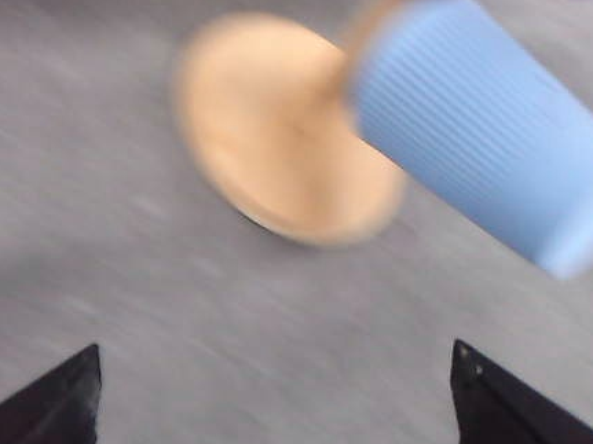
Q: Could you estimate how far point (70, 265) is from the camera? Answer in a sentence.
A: It's roughly 0.313 meters from the lens.
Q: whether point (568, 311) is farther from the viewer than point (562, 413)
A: yes
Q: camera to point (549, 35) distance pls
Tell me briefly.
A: 0.599 meters.
